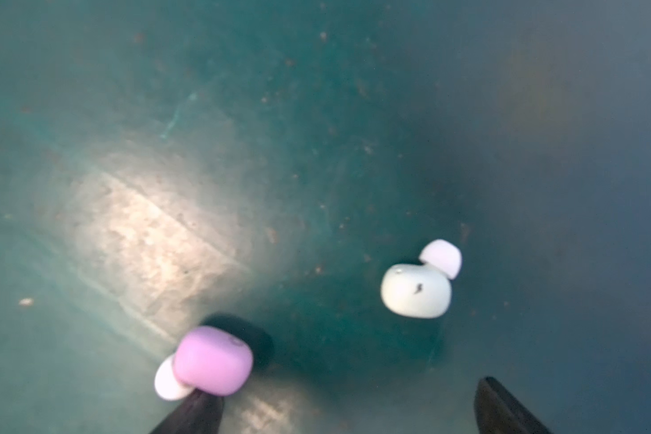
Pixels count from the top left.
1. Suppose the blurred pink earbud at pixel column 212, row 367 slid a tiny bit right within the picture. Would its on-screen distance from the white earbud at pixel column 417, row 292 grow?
No.
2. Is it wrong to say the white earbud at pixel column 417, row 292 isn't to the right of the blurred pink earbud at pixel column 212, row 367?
Yes.
